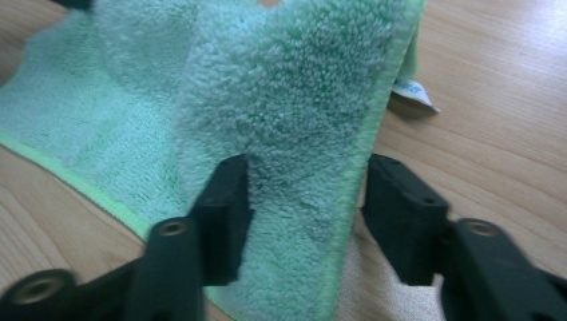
| measured depth of pixel 510,56 | 158 millimeters |
| pixel 391,258 depth from viewpoint | 81 millimeters |
| pixel 86,165 observed depth | 144 millimeters |
| lens-to-pixel 425,137 distance | 137 millimeters |
| camera depth of pixel 408,179 | 79 millimeters |
| pixel 201,169 depth from viewpoint | 118 millimeters |
| depth to pixel 222,293 | 91 millimeters |
